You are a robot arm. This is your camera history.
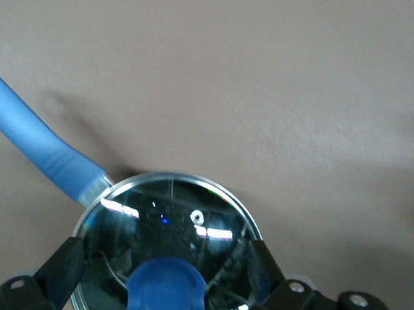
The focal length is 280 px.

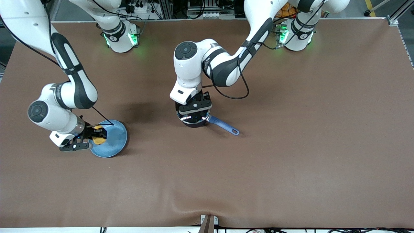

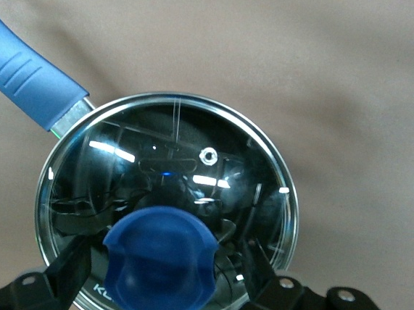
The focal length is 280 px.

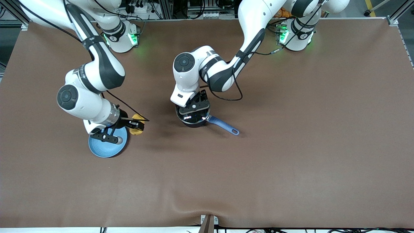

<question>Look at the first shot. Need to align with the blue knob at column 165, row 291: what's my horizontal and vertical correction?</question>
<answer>0.1 inches left and 1.4 inches down</answer>
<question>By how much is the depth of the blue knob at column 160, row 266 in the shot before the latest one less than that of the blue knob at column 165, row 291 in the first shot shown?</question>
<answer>2.1 inches</answer>
